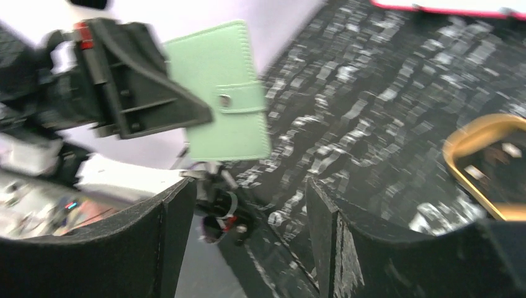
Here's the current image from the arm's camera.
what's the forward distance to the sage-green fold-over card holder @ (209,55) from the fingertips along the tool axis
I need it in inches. 4.2 inches.
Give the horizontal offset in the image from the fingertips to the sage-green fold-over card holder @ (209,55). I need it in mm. 32 millimetres left.
